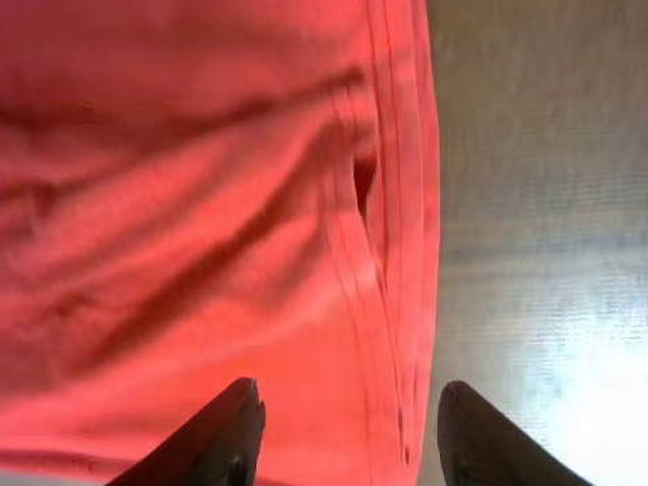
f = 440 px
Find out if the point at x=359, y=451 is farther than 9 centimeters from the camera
yep
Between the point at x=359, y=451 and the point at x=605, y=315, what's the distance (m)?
0.127 meters
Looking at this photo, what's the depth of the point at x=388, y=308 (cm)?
18.6 centimeters
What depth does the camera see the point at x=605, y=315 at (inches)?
6.9 inches
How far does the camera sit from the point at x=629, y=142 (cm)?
15.4 centimeters
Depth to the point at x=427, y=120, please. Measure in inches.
6.4 inches
